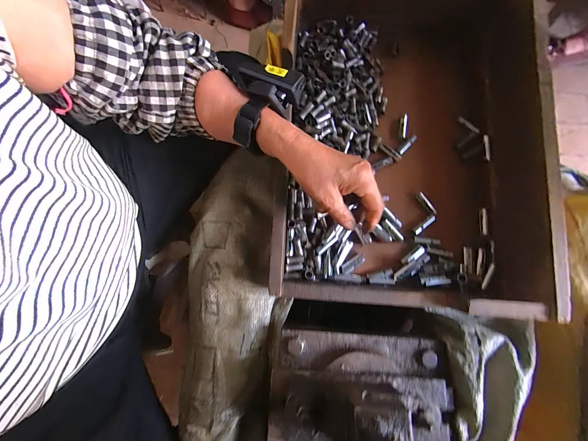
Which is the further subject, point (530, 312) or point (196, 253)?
point (196, 253)

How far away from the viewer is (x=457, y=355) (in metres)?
0.311

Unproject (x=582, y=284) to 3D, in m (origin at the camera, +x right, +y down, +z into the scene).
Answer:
(0.440, 0.097, 0.389)

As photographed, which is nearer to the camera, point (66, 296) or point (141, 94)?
point (66, 296)

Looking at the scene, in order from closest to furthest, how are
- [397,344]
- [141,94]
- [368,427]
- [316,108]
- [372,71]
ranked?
1. [368,427]
2. [141,94]
3. [397,344]
4. [316,108]
5. [372,71]

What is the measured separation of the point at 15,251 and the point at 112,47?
7.41 inches

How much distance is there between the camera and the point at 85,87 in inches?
9.38

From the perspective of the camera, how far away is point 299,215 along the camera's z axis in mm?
374

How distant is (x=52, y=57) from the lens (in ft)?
0.672

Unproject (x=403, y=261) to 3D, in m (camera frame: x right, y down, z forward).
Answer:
(0.157, 0.058, 0.368)

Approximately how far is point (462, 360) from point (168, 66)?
1.545ft

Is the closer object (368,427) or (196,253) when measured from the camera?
(368,427)

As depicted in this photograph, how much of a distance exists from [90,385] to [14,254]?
26.2 centimetres

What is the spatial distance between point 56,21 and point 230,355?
14.82 inches

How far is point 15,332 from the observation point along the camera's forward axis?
20.1cm

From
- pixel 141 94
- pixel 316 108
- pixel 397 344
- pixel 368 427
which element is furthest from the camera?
pixel 316 108

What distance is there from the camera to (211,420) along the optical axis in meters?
0.329

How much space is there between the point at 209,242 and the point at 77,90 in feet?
0.760

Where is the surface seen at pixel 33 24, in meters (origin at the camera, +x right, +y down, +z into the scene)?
(-0.188, -0.142, 0.185)

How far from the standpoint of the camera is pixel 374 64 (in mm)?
409

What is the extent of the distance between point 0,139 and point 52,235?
0.084m

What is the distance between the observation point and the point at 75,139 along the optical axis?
0.251 m

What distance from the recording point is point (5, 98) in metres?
0.175
